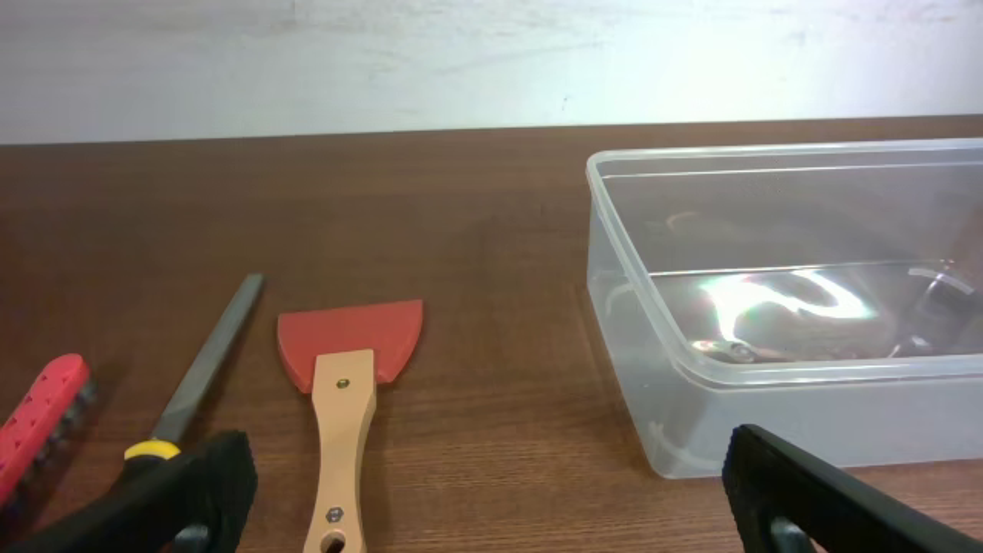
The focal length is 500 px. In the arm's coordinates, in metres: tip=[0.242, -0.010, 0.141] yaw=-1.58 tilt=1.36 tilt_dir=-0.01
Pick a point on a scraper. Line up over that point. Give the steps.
Scraper: pixel (346, 415)
Spot straight below the gripper: below the image
Gap right in the image ≈ -0.078 m
Gap up in the image ≈ 0.107 m
Image right, in the arm's axes = (cos(yaw), sin(yaw)) = (cos(-1.58), sin(-1.58)) = (-0.009, -1.000)
Image up, in the arm's axes = (-sin(yaw), cos(yaw)) = (1.000, -0.009)
Move = gap right * image right + gap up * image up = -0.078 * (-0.009, -1.000) + 0.107 * (1.000, -0.009) = (0.108, 0.077) m
Target = tip + move = (0.242, -0.010) + (0.108, 0.077) = (0.350, 0.067) m
Distance to move = sqrt(0.108^2 + 0.077^2) = 0.133 m
Lined up to begin with (within 0.02 m)? 0.133 >= 0.02, so no
